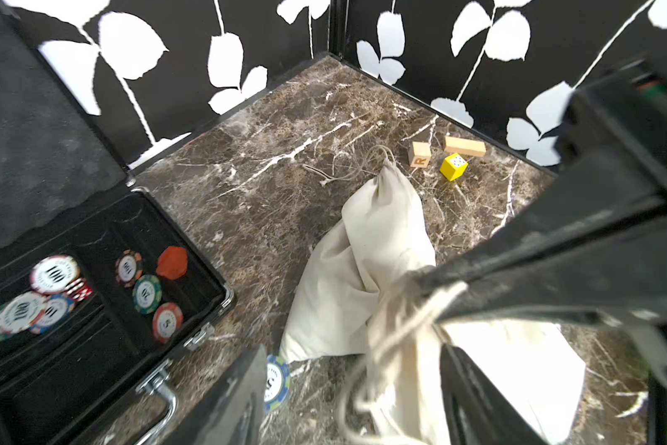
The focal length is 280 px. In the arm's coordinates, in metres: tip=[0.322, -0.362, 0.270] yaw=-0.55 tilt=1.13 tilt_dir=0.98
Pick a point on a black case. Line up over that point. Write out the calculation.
Black case: pixel (48, 199)
Spot straight below the gripper: (330, 409)
Gap right in the image ~ -0.329 m
Gap up in the image ~ 0.177 m
Image right, in the arm's axes = (cos(yaw), sin(yaw)) = (cos(-0.55), sin(-0.55)) = (0.853, -0.523)
Image up, in the arm's axes = (-sin(yaw), cos(yaw)) = (0.523, 0.853)
Move = gap right * image right + gap up * image up = -0.329 * (0.853, -0.523) + 0.177 * (0.523, 0.853) = (-0.188, 0.323) m
New position = tip + move = (0.322, -0.362) + (-0.188, 0.323) = (0.134, -0.039) m
Distance to move = sqrt((-0.188)**2 + 0.323**2) = 0.374 m
Lined up already (within 0.02 m)? 0.374 >= 0.02, so no
